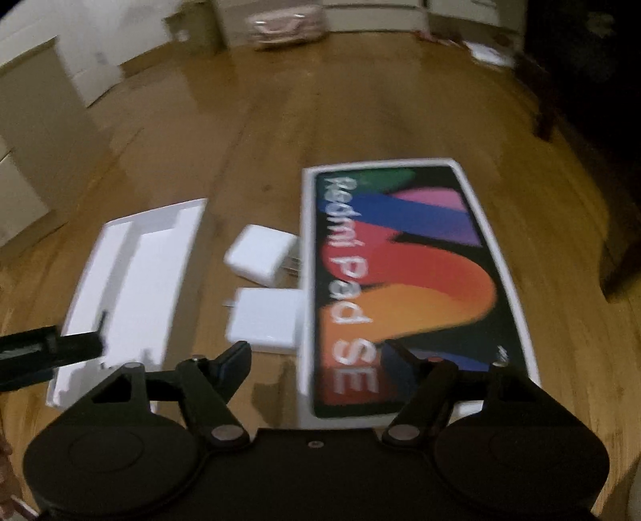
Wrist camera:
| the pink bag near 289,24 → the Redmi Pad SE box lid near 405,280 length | 101.6 centimeters |
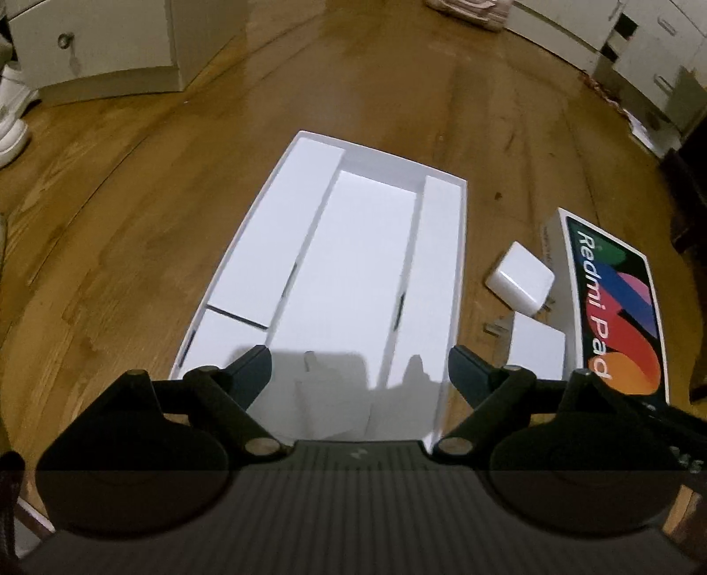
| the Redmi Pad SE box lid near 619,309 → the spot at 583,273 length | 6.1 centimeters |
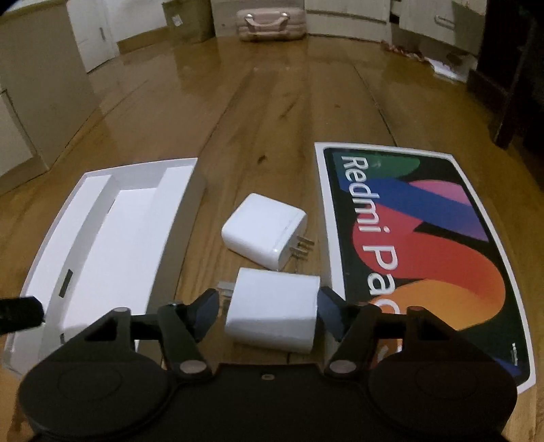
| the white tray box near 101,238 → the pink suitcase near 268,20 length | 96.7 centimeters |
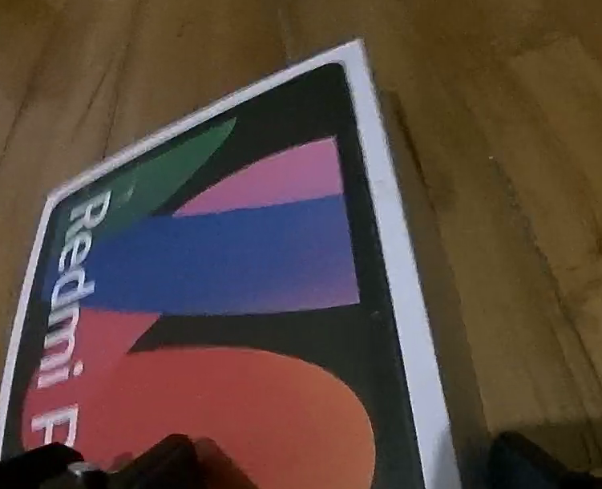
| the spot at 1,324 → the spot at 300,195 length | 24.4 centimeters |
